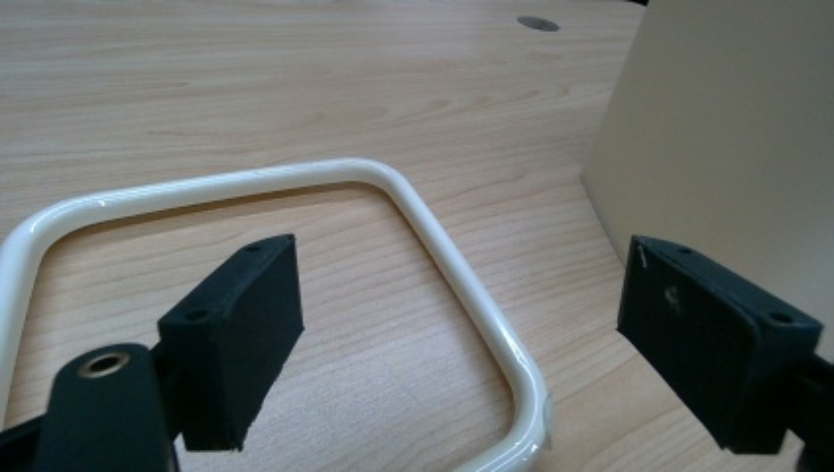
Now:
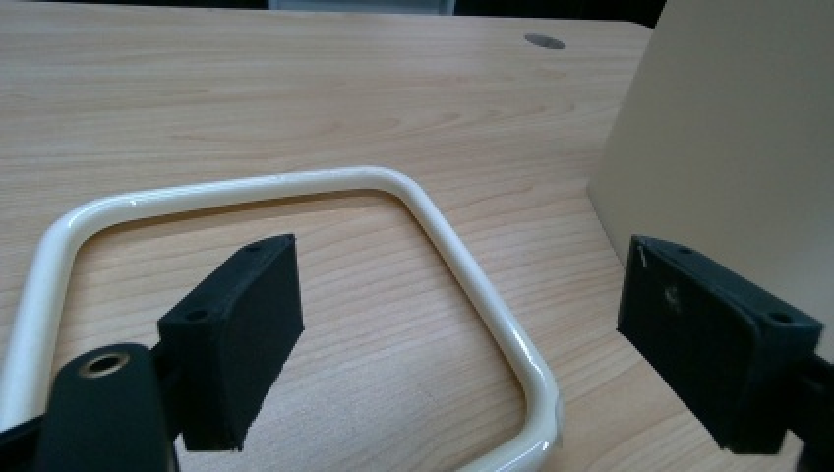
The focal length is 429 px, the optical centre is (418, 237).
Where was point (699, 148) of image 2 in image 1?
[694, 131]
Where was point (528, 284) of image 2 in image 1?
[518, 277]
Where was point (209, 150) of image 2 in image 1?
[187, 145]
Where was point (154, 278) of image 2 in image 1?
[126, 281]
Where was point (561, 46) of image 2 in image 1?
[555, 28]
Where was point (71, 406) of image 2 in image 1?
on the gripper
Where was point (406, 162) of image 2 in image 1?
[392, 152]
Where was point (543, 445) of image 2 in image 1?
[532, 447]
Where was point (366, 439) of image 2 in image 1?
[347, 446]
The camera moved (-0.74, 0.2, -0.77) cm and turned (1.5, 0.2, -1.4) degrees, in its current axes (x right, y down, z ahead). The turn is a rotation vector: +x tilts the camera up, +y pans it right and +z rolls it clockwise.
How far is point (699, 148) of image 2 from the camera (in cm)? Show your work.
Same point in image 1: (694, 131)
Lens distortion: small
Corrected for the turn = (694, 131) rotated by (-1.5, -0.2, 1.4) degrees = (693, 150)
Disparity in x = 693 - 699 = -6 px, too small to triangulate
Depth ≈ 17.7 cm
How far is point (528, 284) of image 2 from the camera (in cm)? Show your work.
Same point in image 1: (518, 277)
Lens distortion: small
Corrected for the turn = (518, 277) rotated by (-1.5, -0.2, 1.4) degrees = (516, 291)
Disparity in x = 516 - 528 = -12 px
Pixels from centre = 516 - 418 = 98 px
Depth = (focal length × move right - pixels from centre × move ahead) / disparity = (429 × (-0.74) - 98 × (-0.77)) / (-12) = (-317.46 - (-75.46)) / (-12) = -242 / (-12) = 20.2 cm
